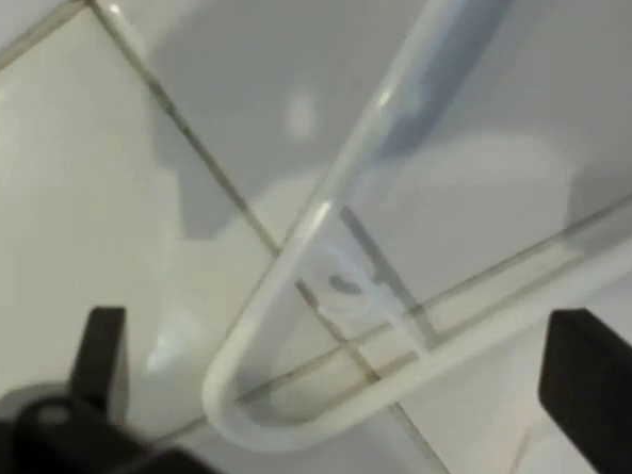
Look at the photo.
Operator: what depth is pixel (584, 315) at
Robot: around 16.0 cm
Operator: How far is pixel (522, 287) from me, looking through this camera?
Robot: around 21.3 cm
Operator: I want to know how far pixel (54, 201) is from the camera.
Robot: around 18.6 cm
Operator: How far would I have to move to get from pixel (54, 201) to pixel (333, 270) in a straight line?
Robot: around 7.3 cm
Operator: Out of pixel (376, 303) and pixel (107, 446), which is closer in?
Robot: pixel (107, 446)
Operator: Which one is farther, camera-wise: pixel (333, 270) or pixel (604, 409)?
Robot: pixel (333, 270)
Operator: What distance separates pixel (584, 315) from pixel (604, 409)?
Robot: around 2.0 cm
